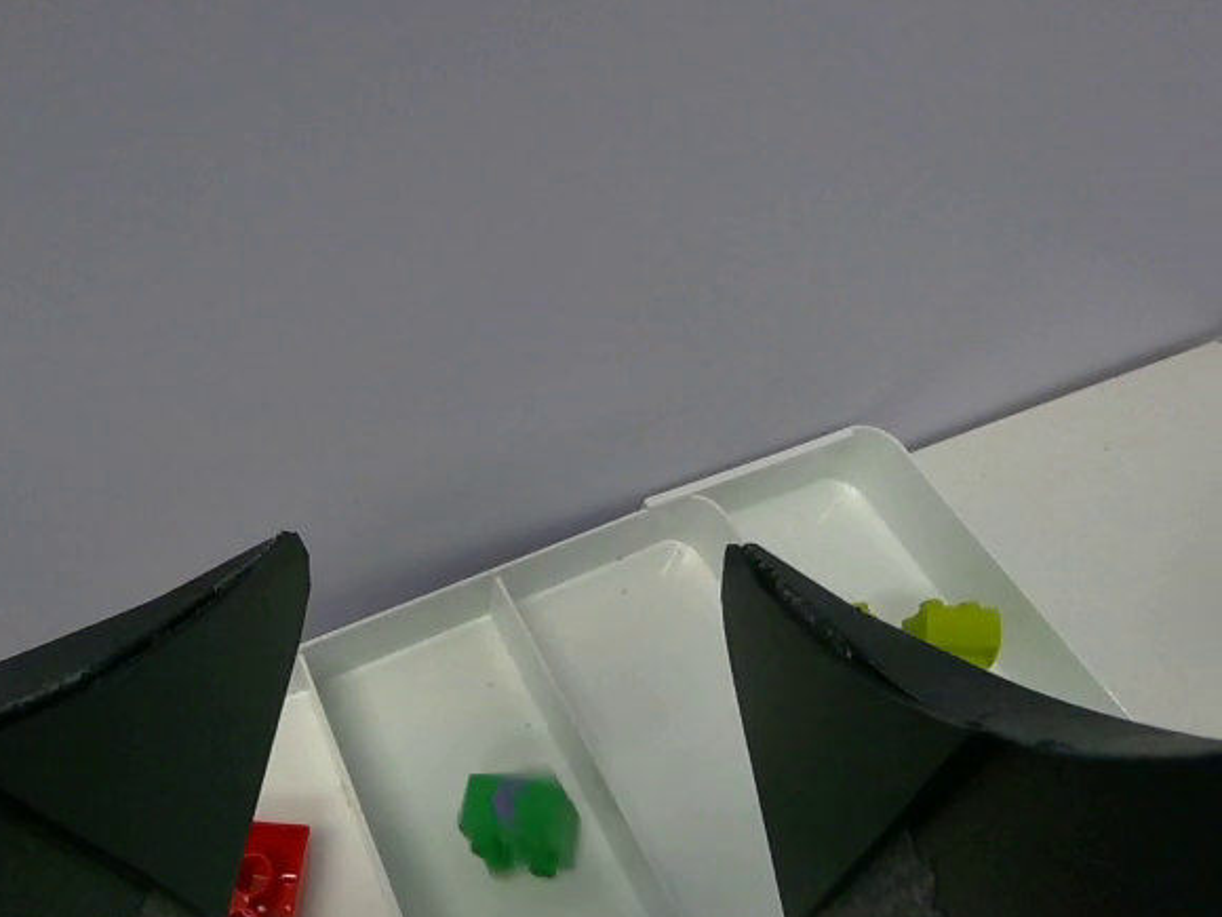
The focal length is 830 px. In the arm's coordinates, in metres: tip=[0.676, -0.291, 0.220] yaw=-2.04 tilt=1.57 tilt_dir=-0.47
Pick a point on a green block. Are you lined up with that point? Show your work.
Green block: at (517, 821)
Where the gripper would land, going straight down: (466, 837)
Gap right in the image: about 0.018 m
Gap up in the image: about 0.005 m
Image right, in the arm's axes = (cos(yaw), sin(yaw)) = (cos(-2.04), sin(-2.04)) = (-0.452, -0.892)
Image up, in the arm's axes = (-sin(yaw), cos(yaw)) = (0.892, -0.452)
Move = gap right * image right + gap up * image up = 0.018 * (-0.452, -0.892) + 0.005 * (0.892, -0.452) = (-0.004, -0.018) m
New position = tip + move = (0.676, -0.291) + (-0.004, -0.018) = (0.672, -0.309) m
Distance to move = sqrt((-0.004)^2 + (-0.018)^2) = 0.018 m
Lined up (within 0.02 m)? 0.018 < 0.02, so yes
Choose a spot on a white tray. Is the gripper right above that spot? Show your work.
White tray: at (574, 662)
Where the gripper would land, going straight down: (466, 837)
Gap right in the image: about 0.040 m
Gap up in the image: about 0.073 m
Image right, in the arm's axes = (cos(yaw), sin(yaw)) = (cos(-2.04), sin(-2.04)) = (-0.452, -0.892)
Image up, in the arm's axes = (-sin(yaw), cos(yaw)) = (0.892, -0.452)
Move = gap right * image right + gap up * image up = 0.040 * (-0.452, -0.892) + 0.073 * (0.892, -0.452) = (0.047, -0.069) m
New position = tip + move = (0.676, -0.291) + (0.047, -0.069) = (0.723, -0.360) m
Distance to move = sqrt(0.047^2 + (-0.069)^2) = 0.083 m
Lined up (within 0.02 m)? 0.083 >= 0.02, so no
